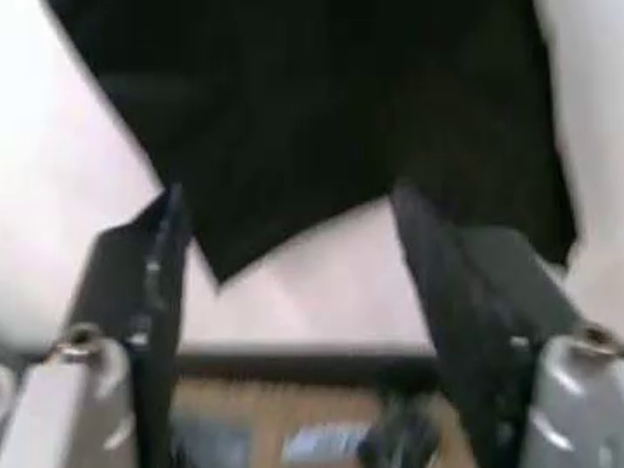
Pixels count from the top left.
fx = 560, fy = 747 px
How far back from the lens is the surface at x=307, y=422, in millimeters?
Around 642 millimeters
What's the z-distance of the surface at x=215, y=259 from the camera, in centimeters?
Around 46.0 centimeters
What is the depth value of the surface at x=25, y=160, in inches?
Around 21.0 inches
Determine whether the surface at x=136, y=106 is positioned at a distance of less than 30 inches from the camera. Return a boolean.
True
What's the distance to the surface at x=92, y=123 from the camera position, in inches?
Around 18.7 inches
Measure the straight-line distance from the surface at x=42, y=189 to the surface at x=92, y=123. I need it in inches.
Around 4.8 inches
